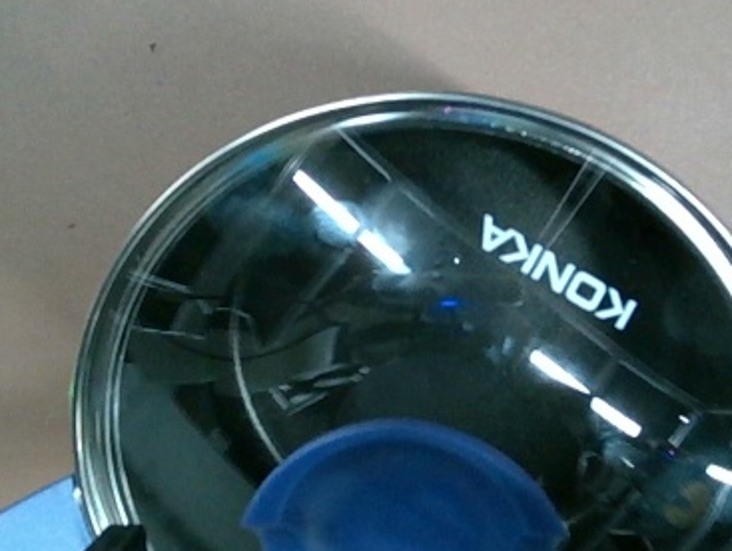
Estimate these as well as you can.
More than 70 centimeters between the camera and the spot at pixel (96, 206)? Write 1 for yes and 0 for no. Answer: 0
What distance is the spot at pixel (146, 522) from the camera at? (Unit: cm) Answer: 20.0
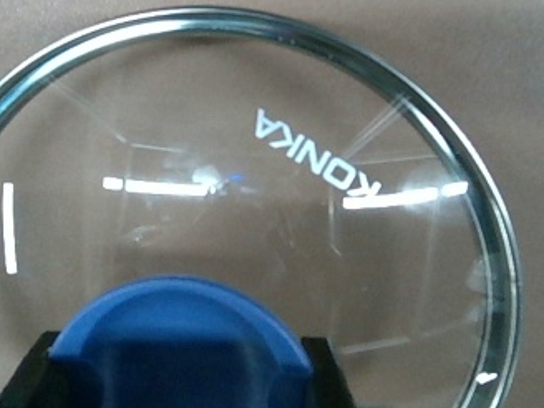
More than 10 centimeters between the camera and the spot at pixel (541, 362)? Write 1 for yes and 0 for no. Answer: 1
What distance is the spot at pixel (508, 229) from the camera at? (Unit: cm) Answer: 19.0
